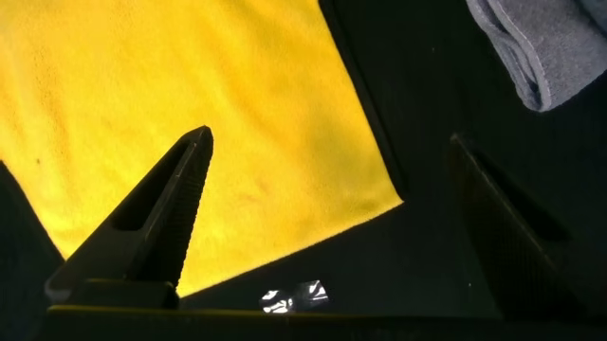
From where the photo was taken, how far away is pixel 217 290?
0.905 feet

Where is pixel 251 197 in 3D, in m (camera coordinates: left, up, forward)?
(0.037, -0.023, 0.251)

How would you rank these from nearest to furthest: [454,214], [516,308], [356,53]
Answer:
1. [516,308]
2. [356,53]
3. [454,214]

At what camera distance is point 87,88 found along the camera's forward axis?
0.767 feet

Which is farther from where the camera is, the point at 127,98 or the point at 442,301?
the point at 442,301

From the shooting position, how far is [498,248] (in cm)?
8.9

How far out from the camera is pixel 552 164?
0.790 ft

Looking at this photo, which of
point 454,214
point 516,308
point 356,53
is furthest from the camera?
point 454,214

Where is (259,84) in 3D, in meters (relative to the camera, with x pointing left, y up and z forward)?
(0.029, 0.063, 0.230)

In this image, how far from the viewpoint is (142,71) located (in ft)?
0.754

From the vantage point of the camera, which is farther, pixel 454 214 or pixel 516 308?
pixel 454 214

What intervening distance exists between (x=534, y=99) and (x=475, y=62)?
47 mm

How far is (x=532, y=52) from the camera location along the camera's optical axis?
0.610 ft

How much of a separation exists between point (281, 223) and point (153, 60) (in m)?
0.160

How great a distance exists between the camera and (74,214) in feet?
0.847

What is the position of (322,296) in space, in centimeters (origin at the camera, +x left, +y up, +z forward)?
(-2.3, -11.5, 27.5)

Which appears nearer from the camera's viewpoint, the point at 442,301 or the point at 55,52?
the point at 55,52

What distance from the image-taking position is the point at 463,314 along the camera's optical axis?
0.908ft

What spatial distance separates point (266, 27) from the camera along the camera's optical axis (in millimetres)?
220

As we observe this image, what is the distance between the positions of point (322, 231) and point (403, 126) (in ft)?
0.351

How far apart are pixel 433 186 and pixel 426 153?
0.092ft

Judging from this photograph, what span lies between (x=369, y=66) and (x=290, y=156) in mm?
90

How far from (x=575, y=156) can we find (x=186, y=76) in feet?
1.011
